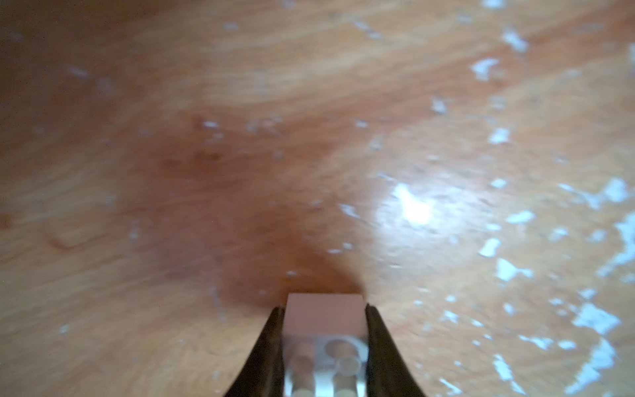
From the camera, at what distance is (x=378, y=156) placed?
81mm

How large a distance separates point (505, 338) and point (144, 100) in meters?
0.18

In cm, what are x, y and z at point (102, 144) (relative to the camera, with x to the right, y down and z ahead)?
(-7.6, -1.5, 7.7)

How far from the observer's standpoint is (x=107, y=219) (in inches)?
3.38

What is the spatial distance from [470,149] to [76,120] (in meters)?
0.14

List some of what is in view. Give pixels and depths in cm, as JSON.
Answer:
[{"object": "white lego brick", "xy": [324, 343], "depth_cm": 7.9}, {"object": "counter", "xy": [171, 206], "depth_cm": 8.5}]

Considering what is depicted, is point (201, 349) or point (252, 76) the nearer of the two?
point (252, 76)

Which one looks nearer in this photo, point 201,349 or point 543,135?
point 543,135

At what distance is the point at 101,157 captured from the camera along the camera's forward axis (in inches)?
3.09

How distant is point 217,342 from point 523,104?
157 millimetres

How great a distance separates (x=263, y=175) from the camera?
0.269ft

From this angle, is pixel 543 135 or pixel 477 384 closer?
pixel 543 135

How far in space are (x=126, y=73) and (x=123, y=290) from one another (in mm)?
83

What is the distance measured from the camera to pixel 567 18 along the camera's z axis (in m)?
0.07

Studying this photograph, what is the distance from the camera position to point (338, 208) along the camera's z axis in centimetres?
8.7

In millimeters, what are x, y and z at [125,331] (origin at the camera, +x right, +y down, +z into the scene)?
(-91, 61, 103)

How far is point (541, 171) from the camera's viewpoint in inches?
3.34

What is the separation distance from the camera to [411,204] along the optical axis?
0.09 meters
